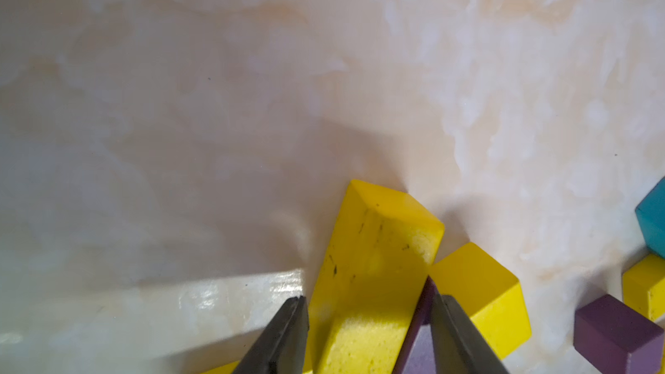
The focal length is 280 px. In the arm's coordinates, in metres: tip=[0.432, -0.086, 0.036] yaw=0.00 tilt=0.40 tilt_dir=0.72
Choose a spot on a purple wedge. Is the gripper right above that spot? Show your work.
Purple wedge: pixel (412, 349)
Spot straight below the gripper: (366, 314)
Error right in the image ≈ 0.014 m
Error up in the image ≈ -0.012 m
Image right, in the arm's axes = (cos(yaw), sin(yaw)) = (cos(0.00), sin(0.00)) = (1.000, 0.000)
Image up, in the arm's axes = (-sin(yaw), cos(yaw)) = (0.000, 1.000)
Move = error right × image right + error up × image up = 0.014 × (1.000, 0.000) + (-0.012) × (0.000, 1.000) = (0.014, -0.012) m
New position = tip + move = (0.432, -0.086) + (0.014, -0.012) = (0.446, -0.098) m
Distance to move = √(0.014² + (-0.012)²) = 0.018 m
Lined up (within 0.02 m)? 0.018 < 0.02, so yes
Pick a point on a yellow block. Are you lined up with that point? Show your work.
Yellow block: pixel (374, 263)
Spot straight below the gripper: (366, 314)
Error right in the image ≈ 0.001 m
Error up in the image ≈ 0.020 m
Image right, in the arm's axes = (cos(yaw), sin(yaw)) = (cos(0.00), sin(0.00)) = (1.000, 0.000)
Image up, in the arm's axes = (-sin(yaw), cos(yaw)) = (0.000, 1.000)
Move = error right × image right + error up × image up = 0.001 × (1.000, 0.000) + 0.020 × (0.000, 1.000) = (0.001, 0.020) m
New position = tip + move = (0.432, -0.086) + (0.001, 0.020) = (0.433, -0.066) m
Distance to move = √(0.001² + 0.020²) = 0.02002 m
Lined up (within 0.02 m)? 0.02002 ≥ 0.02, so no
